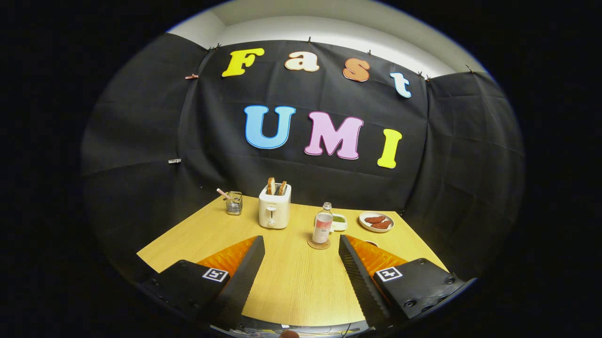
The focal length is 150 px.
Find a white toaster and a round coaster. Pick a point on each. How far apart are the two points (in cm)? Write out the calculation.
White toaster: at (274, 203), depth ≈ 56.6 cm
Round coaster: at (325, 245), depth ≈ 51.6 cm
Offset across the image ≈ 26.1 cm
Depth offset = 56.6 - 51.6 = 5.0 cm
Distance = √(offset across the image² + depth offset²) = √(26.1² + 5.0²) = 26.6 cm
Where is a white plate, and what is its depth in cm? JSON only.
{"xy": [370, 214], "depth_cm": 77.7}
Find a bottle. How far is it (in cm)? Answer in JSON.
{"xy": [325, 217], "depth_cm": 49.3}
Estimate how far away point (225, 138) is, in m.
0.821
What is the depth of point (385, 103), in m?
0.832
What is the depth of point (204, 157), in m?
0.850
